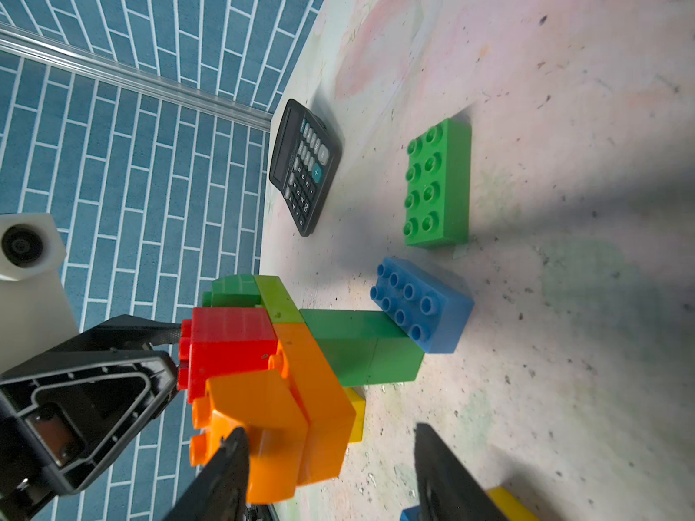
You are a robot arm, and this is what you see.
Robot, is the black calculator under 50 centimetres from your finger tips?
Yes
Gripper needs to go left or right to reach the orange oblong brick at x=297, y=361?
Left
Give the along-axis distance from the fingertip plane to the orange oblong brick at x=297, y=361. In cm, please.
3.5 centimetres
